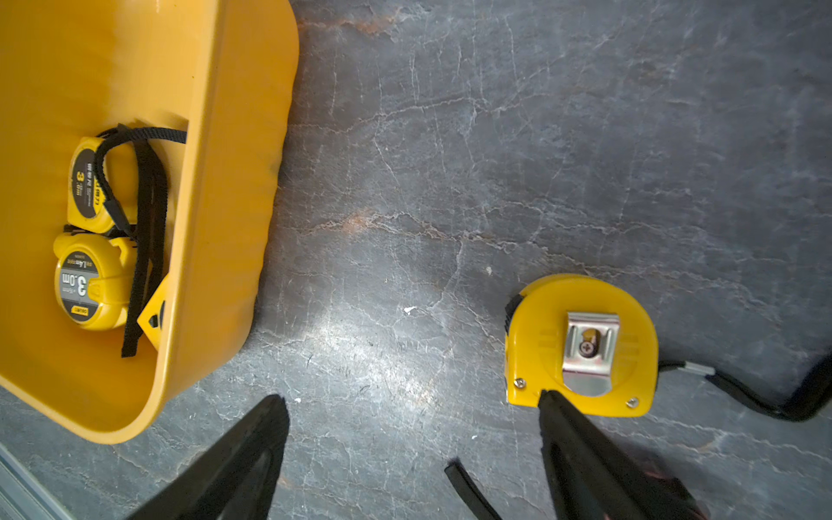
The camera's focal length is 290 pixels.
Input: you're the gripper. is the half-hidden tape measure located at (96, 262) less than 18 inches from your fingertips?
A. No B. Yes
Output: B
